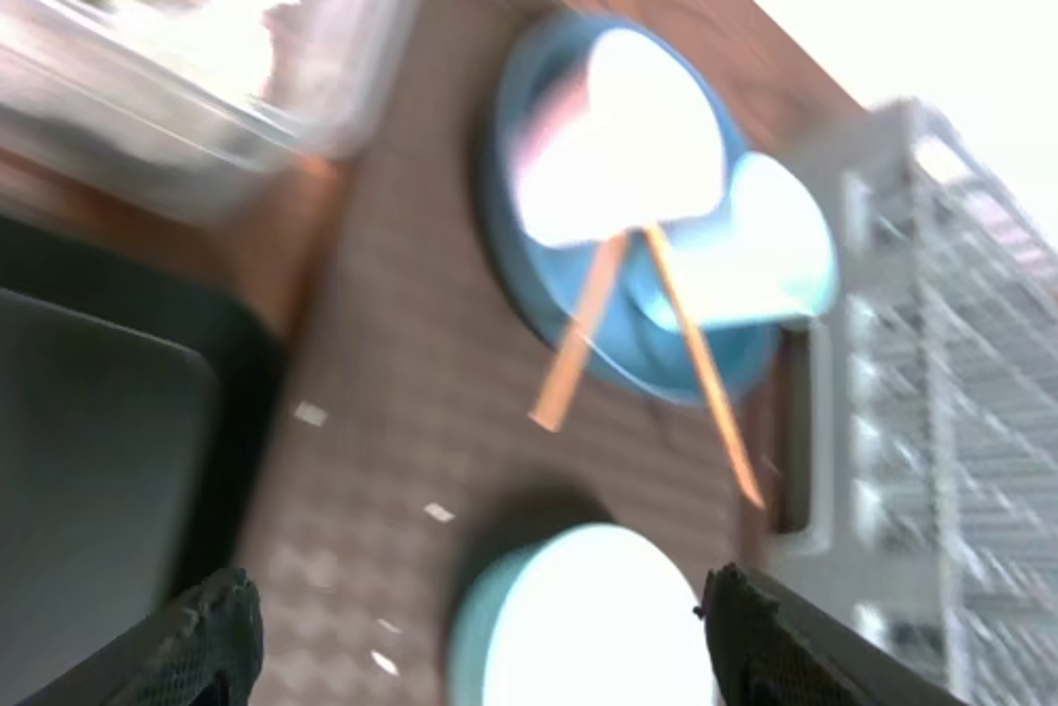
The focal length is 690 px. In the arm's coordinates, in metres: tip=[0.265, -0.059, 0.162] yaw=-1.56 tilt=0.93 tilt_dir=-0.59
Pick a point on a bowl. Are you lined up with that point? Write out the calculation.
Bowl: at (590, 624)
Going straight down, the gripper lands at: (162, 564)
Offset right in the picture ≈ 0.182 m
Offset up in the picture ≈ -0.026 m
Picture right, in the arm's axes = (cos(yaw), sin(yaw)) = (cos(-1.56), sin(-1.56)) = (0.011, -1.000)
Picture up, in the arm's axes = (-sin(yaw), cos(yaw)) = (1.000, 0.011)
Move = offset right × picture right + offset up × picture up = 0.182 × (0.011, -1.000) + (-0.026) × (1.000, 0.011) = (-0.024, -0.182) m
Target = tip + move = (0.265, -0.059) + (-0.024, -0.182) = (0.241, -0.241) m
Distance to move = √((-0.024)² + (-0.182)²) = 0.184 m
Lined up (within 0.02 m)? 0.184 ≥ 0.02, so no
